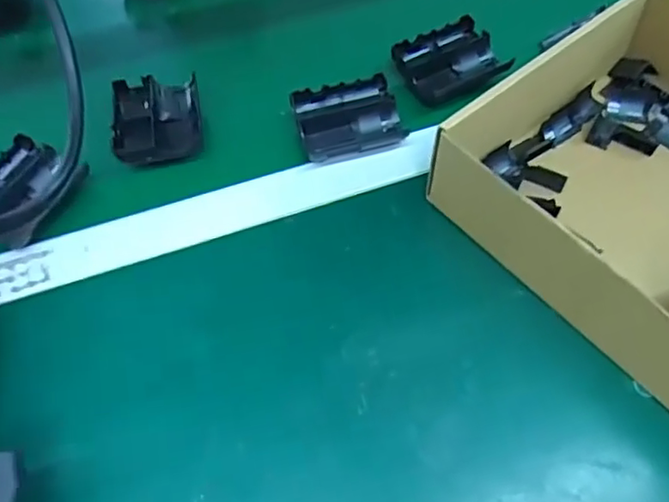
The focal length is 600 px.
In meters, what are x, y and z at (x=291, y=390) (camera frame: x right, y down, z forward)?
(-0.026, 0.084, 0.360)

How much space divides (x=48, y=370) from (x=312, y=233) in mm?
188

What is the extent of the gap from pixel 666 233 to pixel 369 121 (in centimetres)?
22.9

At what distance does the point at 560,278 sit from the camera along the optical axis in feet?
1.18

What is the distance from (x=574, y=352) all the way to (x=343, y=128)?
9.13 inches

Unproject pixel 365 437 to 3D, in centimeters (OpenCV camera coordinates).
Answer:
(1.8, 10.7, 34.6)

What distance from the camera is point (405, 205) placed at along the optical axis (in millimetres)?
442

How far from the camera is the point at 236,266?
15.63 inches

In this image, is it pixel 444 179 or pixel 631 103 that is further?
pixel 631 103

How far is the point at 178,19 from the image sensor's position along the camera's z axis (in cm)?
60.7

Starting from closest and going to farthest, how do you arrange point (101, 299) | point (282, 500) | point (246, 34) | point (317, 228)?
point (282, 500), point (101, 299), point (317, 228), point (246, 34)

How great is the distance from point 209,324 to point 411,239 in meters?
0.15

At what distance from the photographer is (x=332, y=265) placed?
1.340 ft

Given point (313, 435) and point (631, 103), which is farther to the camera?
point (631, 103)

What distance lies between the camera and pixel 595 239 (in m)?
0.41

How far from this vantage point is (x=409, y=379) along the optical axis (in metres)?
0.36

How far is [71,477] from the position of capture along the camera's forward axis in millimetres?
333

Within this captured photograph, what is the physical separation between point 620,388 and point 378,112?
257mm

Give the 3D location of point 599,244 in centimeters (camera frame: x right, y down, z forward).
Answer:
(18.1, -0.4, 40.9)

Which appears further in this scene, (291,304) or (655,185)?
(655,185)

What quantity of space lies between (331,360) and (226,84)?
49.4 cm

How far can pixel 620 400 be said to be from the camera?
0.35m

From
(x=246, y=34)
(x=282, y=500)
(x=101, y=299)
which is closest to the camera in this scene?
(x=282, y=500)
